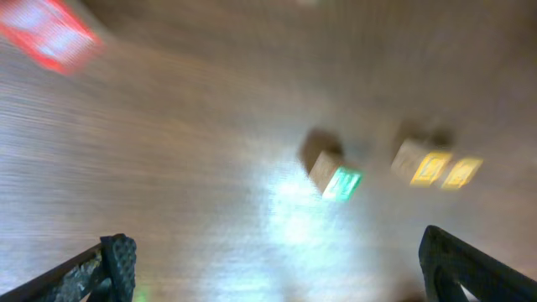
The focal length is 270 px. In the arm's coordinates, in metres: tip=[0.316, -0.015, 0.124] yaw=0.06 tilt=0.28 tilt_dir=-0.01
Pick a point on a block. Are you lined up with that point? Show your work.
Block: at (334, 175)
Spot straight below the gripper: (220, 117)
Gap right in the picture ≈ 0.100 m
Gap up in the picture ≈ -0.061 m
Picture right, in the arm's axes = (cos(yaw), sin(yaw)) = (cos(0.06), sin(0.06)) = (0.998, 0.060)
Picture up, in the arm's axes = (-sin(yaw), cos(yaw)) = (-0.060, 0.998)
Move = gap right * picture right + gap up * picture up = 0.100 * (0.998, 0.060) + (-0.061) * (-0.060, 0.998) = (0.103, -0.055) m
New position = tip + move = (0.316, -0.015) + (0.103, -0.055) = (0.419, -0.070) m
Distance to move = sqrt(0.103^2 + (-0.055)^2) = 0.117 m
Lined up (within 0.02 m)? 0.117 >= 0.02, so no
